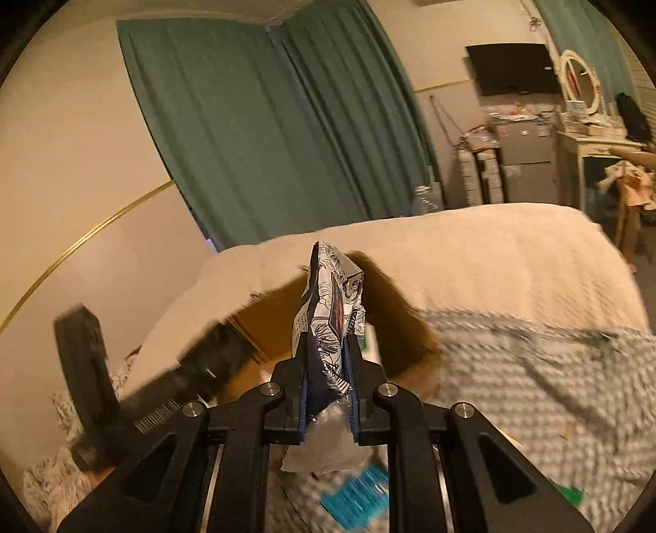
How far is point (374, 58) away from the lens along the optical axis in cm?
154.5

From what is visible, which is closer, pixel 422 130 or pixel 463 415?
pixel 463 415

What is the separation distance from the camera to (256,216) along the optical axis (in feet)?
4.809

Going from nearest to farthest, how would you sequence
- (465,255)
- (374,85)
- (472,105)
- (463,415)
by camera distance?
(463,415) → (465,255) → (472,105) → (374,85)

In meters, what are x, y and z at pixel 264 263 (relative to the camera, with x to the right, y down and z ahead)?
(-0.212, -0.037, 0.827)

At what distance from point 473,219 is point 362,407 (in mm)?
587

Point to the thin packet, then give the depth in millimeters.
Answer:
[330,303], 125 millimeters

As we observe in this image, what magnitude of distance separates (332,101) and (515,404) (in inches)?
98.10

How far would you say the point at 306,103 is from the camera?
1.946 meters

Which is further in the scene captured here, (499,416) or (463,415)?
(499,416)

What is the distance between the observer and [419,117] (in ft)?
5.581

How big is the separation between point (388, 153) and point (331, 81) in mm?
888

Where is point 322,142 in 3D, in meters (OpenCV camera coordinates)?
(-0.046, -1.224, 2.111)

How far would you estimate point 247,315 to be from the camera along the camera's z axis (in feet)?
1.356

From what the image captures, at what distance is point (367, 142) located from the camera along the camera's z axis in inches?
82.29

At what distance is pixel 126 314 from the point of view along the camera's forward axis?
0.790m

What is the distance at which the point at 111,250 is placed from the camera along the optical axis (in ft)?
2.463

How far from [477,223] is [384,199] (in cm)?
201.1

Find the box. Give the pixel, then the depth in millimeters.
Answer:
(393,316), 352 millimeters
